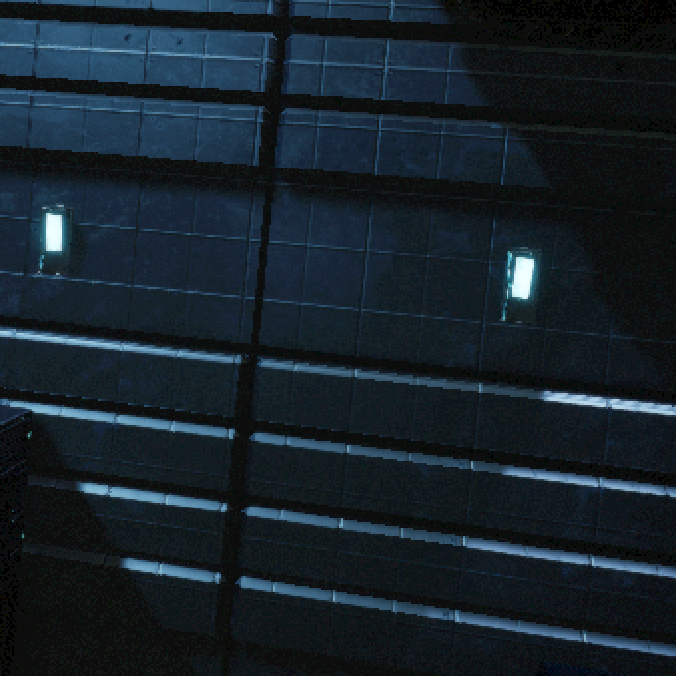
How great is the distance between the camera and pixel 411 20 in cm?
744

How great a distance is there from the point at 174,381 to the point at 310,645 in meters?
3.70

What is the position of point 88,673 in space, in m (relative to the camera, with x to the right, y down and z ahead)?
(-3.39, 4.44, 8.90)

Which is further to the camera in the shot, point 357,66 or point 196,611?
point 196,611

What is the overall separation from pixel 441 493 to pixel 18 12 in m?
8.24

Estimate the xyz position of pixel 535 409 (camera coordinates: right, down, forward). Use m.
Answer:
(2.32, 0.80, 8.03)

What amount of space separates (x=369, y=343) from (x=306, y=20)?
4.12m

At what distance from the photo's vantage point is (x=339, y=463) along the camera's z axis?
8.19 meters

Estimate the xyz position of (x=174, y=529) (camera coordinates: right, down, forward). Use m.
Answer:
(-2.13, 2.41, 8.37)

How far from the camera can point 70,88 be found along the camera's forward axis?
308 inches

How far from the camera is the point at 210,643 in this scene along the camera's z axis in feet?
28.8

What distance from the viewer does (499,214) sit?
7.93 m

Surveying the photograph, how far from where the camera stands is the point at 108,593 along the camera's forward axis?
851cm

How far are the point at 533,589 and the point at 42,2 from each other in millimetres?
9552

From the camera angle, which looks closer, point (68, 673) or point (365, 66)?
point (365, 66)

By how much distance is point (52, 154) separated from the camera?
7.84m

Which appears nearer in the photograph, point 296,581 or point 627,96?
point 627,96

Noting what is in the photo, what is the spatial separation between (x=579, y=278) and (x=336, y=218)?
304 cm

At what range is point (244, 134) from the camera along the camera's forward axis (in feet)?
25.2

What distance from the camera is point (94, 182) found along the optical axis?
26.3ft

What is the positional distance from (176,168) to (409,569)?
5.82 metres
